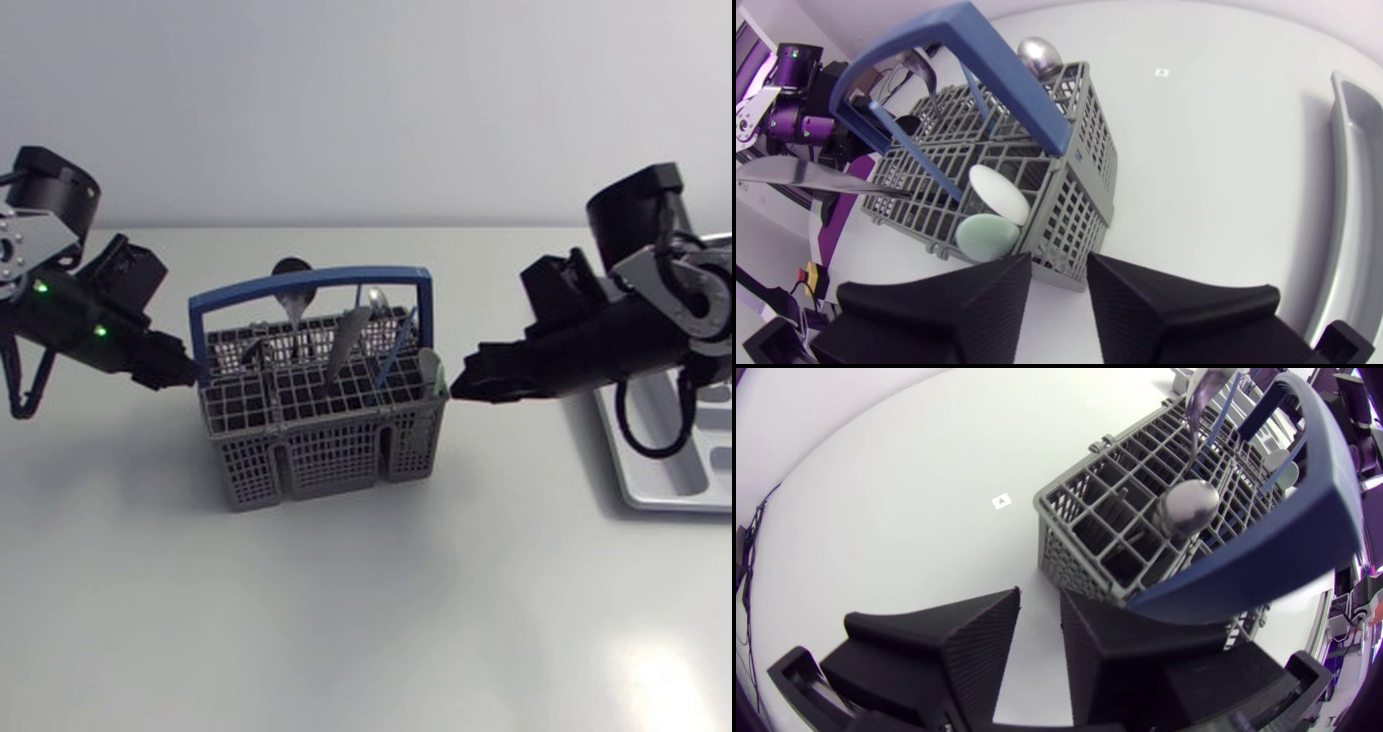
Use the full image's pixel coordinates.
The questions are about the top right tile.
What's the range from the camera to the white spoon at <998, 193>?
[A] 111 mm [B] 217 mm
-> A
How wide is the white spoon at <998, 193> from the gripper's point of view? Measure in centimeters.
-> 1.5 cm
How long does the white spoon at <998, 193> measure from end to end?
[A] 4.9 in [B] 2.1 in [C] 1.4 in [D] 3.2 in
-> C
